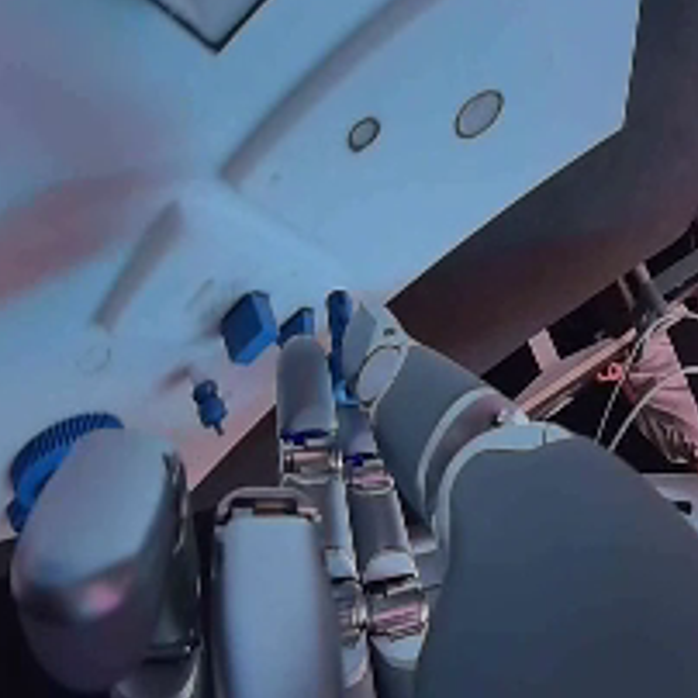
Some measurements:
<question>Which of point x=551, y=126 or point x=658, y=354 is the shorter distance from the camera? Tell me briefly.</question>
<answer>Point x=551, y=126.</answer>
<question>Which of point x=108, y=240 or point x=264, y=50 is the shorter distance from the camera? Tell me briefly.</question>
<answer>Point x=264, y=50.</answer>
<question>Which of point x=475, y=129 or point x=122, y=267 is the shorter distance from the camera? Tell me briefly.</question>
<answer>Point x=122, y=267.</answer>
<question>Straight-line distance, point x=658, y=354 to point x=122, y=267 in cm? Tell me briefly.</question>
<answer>About 155.6 cm, straight-line.</answer>
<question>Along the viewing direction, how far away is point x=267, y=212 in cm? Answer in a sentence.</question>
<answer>It's 17.9 cm away.</answer>
